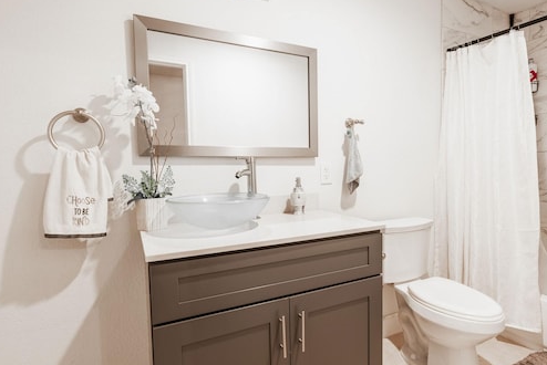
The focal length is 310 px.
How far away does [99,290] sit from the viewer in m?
1.41

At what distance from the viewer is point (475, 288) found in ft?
6.36

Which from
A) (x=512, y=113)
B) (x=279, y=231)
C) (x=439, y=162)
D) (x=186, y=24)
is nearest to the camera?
(x=279, y=231)

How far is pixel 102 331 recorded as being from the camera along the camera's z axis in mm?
1420

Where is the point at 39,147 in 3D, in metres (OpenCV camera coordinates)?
(-0.91, -0.14, 1.33)

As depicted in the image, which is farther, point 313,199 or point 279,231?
point 313,199

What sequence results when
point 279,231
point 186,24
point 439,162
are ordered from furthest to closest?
point 439,162
point 186,24
point 279,231

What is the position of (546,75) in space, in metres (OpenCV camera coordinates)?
(2.12, -0.83, 2.20)

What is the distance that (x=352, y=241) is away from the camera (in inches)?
48.7

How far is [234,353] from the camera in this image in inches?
42.1

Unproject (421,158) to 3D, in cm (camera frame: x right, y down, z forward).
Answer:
(107, -17, 213)

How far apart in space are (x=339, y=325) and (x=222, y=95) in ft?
3.87

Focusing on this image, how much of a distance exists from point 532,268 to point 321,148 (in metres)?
1.45

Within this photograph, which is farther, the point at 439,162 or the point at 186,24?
the point at 439,162

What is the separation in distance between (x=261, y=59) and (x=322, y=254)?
3.46 ft

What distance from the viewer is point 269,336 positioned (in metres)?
1.11

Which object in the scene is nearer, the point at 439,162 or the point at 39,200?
the point at 39,200

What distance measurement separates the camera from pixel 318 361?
3.90 ft

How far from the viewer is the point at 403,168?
6.78ft

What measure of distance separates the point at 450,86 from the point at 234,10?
5.11 ft

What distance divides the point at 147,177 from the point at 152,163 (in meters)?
0.09

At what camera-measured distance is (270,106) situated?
167cm

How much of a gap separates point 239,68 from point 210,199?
2.22 feet
